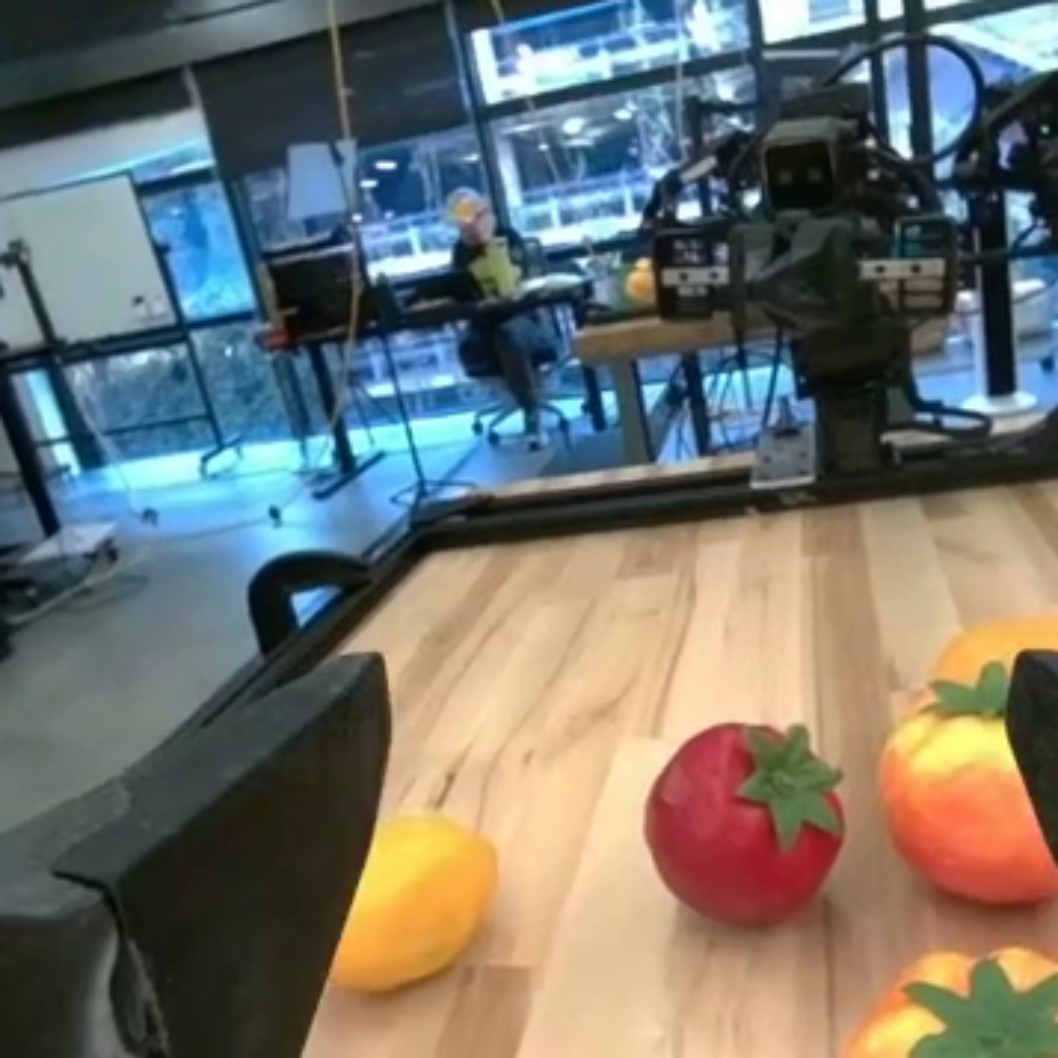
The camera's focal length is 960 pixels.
The red fruit at pixel x=742, y=825 has a width of 2.6 in.
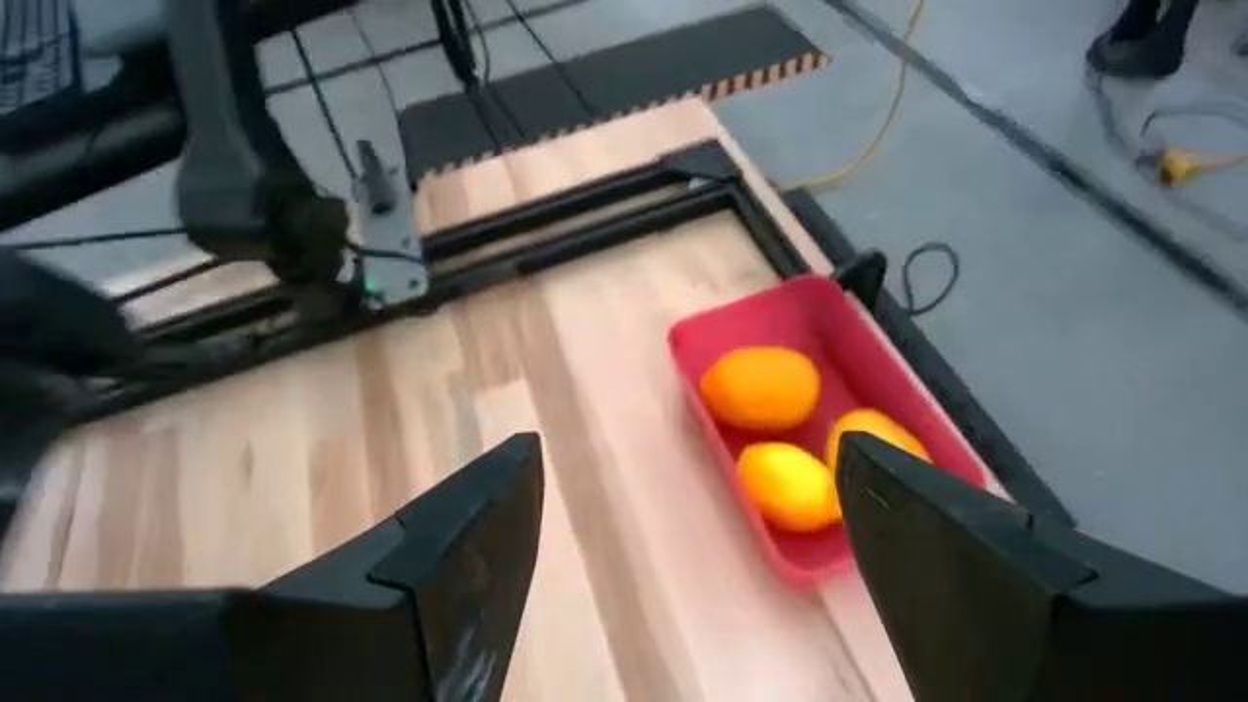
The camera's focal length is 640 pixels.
The orange fruit at pixel x=761, y=383 has a width of 2.2 in.
